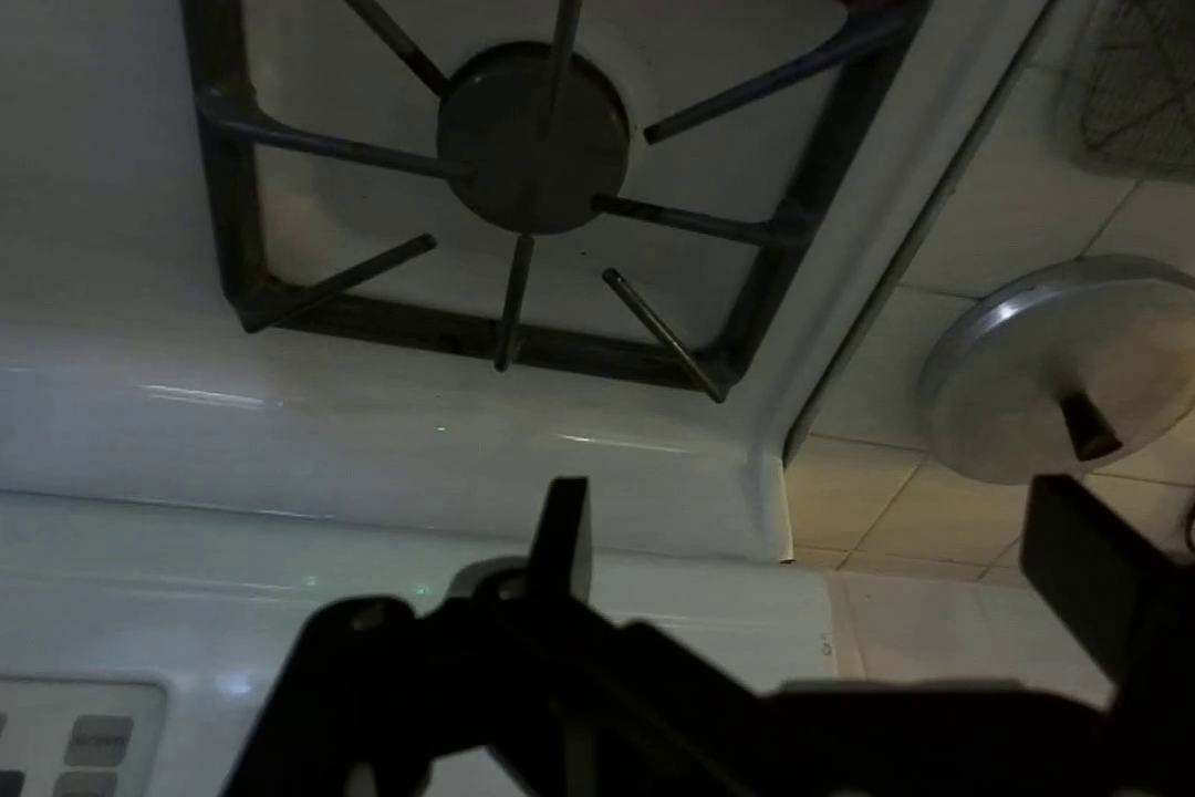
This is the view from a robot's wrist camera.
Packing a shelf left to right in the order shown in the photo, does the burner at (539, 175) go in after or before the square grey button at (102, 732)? after
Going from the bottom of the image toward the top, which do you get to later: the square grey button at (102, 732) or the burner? the burner
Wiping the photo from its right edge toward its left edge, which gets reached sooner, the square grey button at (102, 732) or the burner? the burner
